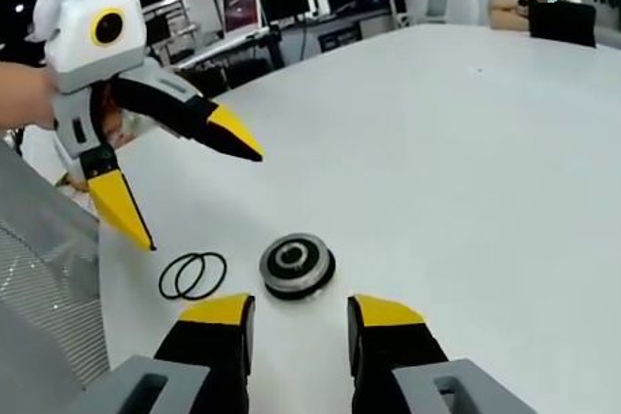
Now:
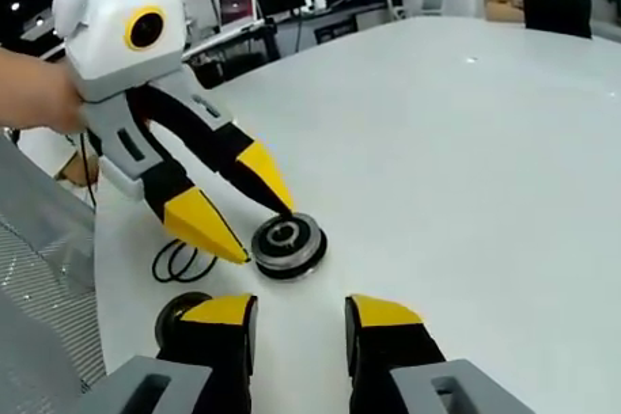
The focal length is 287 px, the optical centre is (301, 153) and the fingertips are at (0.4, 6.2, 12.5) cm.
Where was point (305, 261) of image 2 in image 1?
[314, 283]
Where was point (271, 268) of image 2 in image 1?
[279, 289]
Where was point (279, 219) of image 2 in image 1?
[287, 239]
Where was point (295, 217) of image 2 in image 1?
[303, 238]
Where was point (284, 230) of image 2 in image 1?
[292, 251]
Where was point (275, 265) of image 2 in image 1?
[283, 287]
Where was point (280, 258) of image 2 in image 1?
[289, 280]
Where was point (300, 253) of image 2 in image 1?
[309, 275]
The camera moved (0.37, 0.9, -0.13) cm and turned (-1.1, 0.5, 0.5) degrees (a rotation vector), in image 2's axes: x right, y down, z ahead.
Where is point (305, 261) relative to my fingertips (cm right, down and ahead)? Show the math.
Same point in image 1: (314, 283)
Lens distortion: too large to triangulate
Depth ≈ 14.9 cm
Right of the camera ≈ 0.2 cm
Down from the camera ≈ 5.9 cm
Offset = (right, down, depth) - fingertips = (0.2, 5.9, 14.9) - (0.4, 6.2, 12.5) = (-0.2, -0.3, 2.4) cm
Between the fingers? no
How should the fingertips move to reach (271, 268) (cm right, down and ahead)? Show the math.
Same point in image 1: (279, 289)
Lens distortion: too large to triangulate
Depth ≈ 15.0 cm
Right of the camera ≈ -1.7 cm
Down from the camera ≈ 6.4 cm
Offset = (right, down, depth) - fingertips = (-1.7, 6.4, 15.0) - (0.4, 6.2, 12.5) = (-2.1, 0.2, 2.5) cm
Between the fingers? no
